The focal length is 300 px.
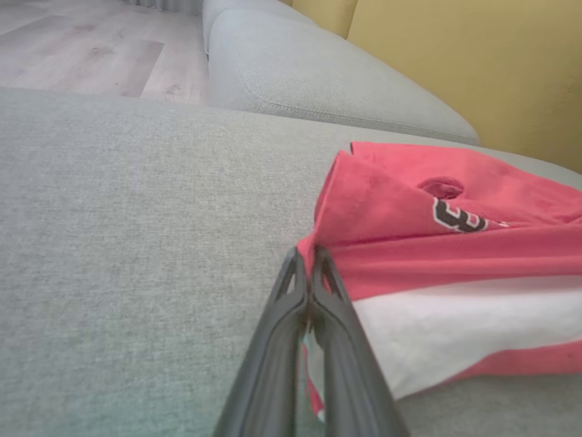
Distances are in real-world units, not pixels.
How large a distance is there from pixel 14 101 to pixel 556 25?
0.860m

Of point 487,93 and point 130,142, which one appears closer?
point 130,142

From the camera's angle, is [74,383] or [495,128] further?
[495,128]

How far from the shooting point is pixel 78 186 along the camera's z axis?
0.162 m

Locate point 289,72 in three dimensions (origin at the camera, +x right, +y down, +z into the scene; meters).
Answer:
(-0.001, -0.276, 0.573)

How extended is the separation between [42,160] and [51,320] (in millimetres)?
113

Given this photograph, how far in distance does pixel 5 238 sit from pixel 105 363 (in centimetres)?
7.7

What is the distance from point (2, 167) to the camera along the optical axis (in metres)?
0.165

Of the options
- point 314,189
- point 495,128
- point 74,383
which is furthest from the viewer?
point 495,128

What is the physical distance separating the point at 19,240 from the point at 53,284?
0.031 metres

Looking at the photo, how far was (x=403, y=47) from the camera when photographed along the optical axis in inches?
39.61

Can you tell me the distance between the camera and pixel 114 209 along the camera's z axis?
6.08 inches

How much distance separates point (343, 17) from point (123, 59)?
110.3 cm

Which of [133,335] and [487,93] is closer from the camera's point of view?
[133,335]

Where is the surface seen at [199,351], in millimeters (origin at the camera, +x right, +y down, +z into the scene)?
(-34, 49, 109)

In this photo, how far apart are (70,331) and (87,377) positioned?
0.064 ft

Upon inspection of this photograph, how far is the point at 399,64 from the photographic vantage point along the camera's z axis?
1017mm

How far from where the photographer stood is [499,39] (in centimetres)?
66.6

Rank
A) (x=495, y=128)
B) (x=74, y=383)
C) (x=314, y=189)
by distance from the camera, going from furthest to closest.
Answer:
(x=495, y=128)
(x=314, y=189)
(x=74, y=383)

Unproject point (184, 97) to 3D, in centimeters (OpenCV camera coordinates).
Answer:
(-44.7, -51.2, 129.7)

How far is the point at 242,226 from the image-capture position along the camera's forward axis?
0.532 ft

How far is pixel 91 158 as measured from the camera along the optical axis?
185 millimetres

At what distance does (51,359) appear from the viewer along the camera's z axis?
0.098 metres
